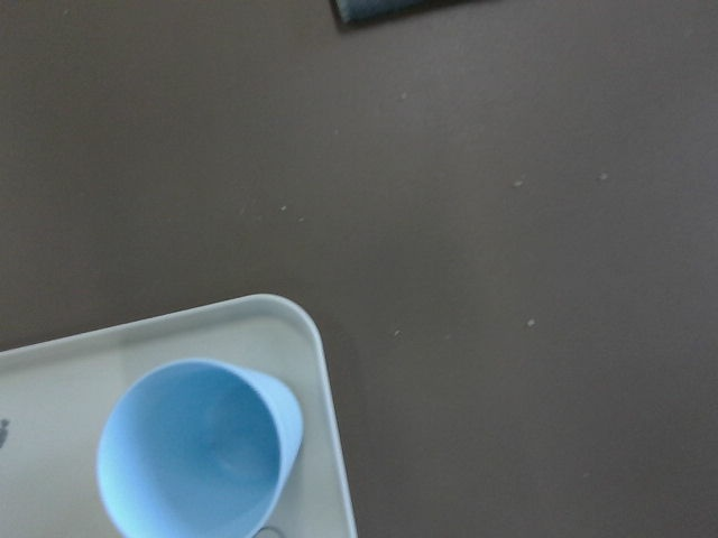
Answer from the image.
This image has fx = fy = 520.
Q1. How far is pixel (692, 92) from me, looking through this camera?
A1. 28.7 centimeters.

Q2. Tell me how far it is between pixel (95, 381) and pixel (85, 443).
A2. 3.4 centimeters.

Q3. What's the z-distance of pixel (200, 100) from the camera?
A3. 31.9 centimeters.

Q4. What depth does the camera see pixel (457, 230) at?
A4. 28.9 centimeters.

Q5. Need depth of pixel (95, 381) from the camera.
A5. 29.7 centimeters.

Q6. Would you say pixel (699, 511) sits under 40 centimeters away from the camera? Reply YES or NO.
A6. YES.

